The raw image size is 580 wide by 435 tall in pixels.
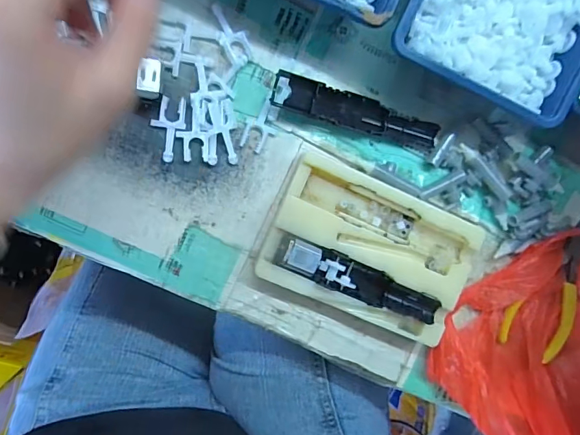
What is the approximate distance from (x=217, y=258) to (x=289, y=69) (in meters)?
0.136

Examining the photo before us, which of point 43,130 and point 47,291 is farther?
point 47,291

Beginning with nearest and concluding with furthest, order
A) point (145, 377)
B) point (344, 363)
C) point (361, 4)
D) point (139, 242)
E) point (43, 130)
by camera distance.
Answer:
point (43, 130)
point (361, 4)
point (139, 242)
point (344, 363)
point (145, 377)

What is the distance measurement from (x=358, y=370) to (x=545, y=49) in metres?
0.252

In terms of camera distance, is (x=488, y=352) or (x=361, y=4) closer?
(x=361, y=4)

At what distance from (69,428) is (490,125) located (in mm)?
409

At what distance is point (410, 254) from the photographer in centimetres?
28.7

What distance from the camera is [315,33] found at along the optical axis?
11.16 inches

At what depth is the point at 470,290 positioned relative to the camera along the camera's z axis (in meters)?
0.312

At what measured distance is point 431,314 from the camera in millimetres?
292

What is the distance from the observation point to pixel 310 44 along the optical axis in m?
0.284

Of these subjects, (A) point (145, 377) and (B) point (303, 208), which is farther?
(A) point (145, 377)

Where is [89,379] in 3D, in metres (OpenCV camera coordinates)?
(-0.176, 0.142, 0.369)

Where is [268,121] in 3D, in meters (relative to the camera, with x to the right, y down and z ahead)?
(-0.015, -0.064, 0.283)

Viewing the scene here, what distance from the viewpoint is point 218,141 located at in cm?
27.9

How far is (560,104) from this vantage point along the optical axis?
0.865 ft

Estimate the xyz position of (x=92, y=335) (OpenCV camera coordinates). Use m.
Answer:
(-0.182, 0.108, 0.387)

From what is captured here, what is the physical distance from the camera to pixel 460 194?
30.8 centimetres

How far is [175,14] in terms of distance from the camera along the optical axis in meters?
0.271

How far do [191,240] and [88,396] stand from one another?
7.65 inches

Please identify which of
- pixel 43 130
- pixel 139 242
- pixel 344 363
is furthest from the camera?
pixel 344 363

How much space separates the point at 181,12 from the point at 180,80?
0.043 metres

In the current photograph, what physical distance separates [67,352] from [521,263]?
0.391 metres
